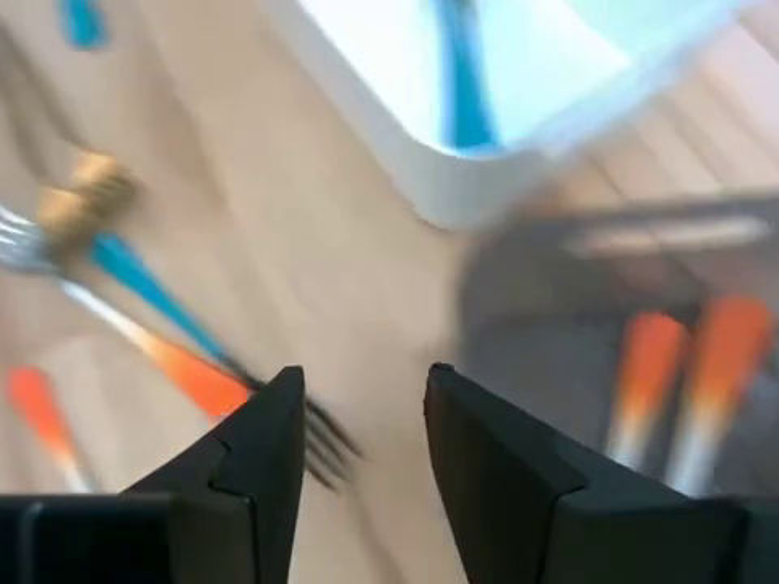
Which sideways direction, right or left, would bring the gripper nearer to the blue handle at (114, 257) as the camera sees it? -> left
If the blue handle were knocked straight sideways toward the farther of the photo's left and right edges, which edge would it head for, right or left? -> right
